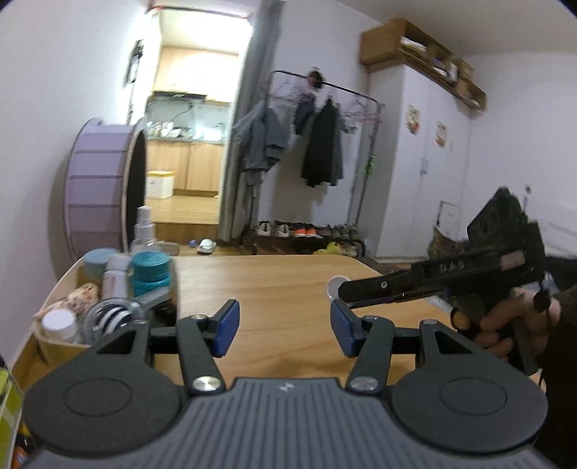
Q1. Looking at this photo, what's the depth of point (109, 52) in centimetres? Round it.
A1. 108 centimetres.

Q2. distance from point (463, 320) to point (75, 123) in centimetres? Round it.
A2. 159 centimetres.

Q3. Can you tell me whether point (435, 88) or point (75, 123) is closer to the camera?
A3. Point (75, 123).

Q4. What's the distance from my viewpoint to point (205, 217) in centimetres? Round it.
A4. 241 centimetres.

